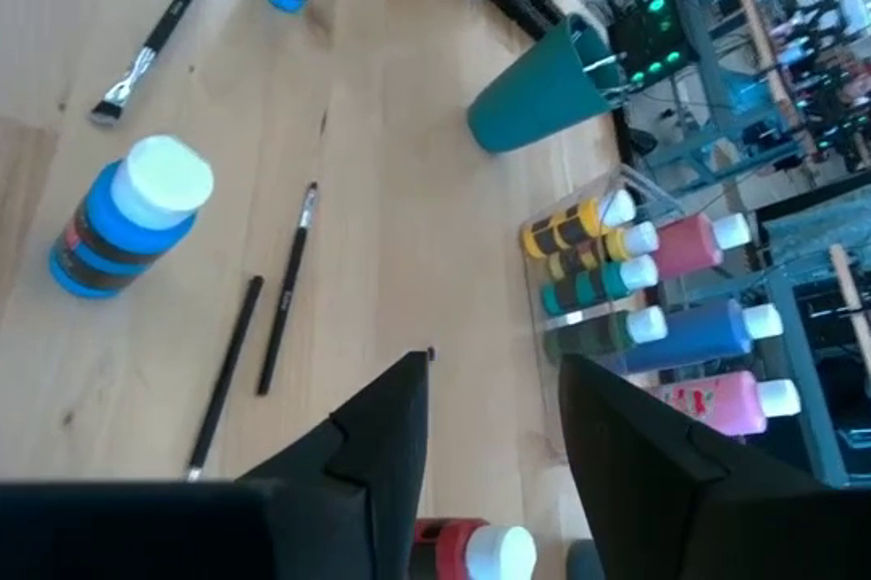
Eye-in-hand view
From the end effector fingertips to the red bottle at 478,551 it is 17 centimeters.
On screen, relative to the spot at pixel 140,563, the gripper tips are higher.
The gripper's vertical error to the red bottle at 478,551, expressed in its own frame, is 14 centimeters down.
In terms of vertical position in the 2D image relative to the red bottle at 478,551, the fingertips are further up.
